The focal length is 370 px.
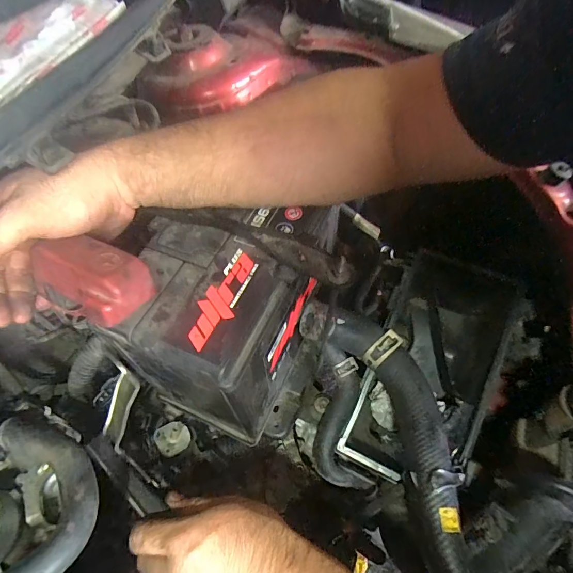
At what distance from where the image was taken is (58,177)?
23.6cm

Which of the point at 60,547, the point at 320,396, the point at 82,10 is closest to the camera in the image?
the point at 60,547

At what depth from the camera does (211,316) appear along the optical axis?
0.256m

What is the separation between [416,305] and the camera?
1.733 ft

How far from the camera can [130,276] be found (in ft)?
0.769

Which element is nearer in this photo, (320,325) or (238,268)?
(238,268)

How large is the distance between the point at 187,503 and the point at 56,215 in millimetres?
239

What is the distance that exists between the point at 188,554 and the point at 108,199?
24.6cm

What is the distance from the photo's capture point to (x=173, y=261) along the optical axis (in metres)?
0.288

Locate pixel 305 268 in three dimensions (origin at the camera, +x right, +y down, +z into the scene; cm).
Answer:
(1.5, -1.4, 27.8)

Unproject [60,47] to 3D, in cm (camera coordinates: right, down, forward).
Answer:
(-16.1, -17.0, 26.0)

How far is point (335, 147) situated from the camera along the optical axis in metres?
0.268

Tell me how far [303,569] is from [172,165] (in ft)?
0.931

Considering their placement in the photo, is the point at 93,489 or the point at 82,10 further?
the point at 82,10

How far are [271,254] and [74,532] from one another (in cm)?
22.1

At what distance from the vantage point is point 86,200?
0.244 meters

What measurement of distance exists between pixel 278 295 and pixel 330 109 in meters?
0.140

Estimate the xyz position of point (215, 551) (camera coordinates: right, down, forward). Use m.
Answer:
(-0.047, 0.176, 0.243)

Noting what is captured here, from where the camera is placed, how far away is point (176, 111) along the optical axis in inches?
16.97

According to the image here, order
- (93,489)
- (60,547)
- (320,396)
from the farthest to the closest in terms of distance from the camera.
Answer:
(320,396)
(93,489)
(60,547)

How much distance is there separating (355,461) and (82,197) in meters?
0.351

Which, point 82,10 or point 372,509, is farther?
point 372,509

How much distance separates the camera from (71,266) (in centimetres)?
23.0
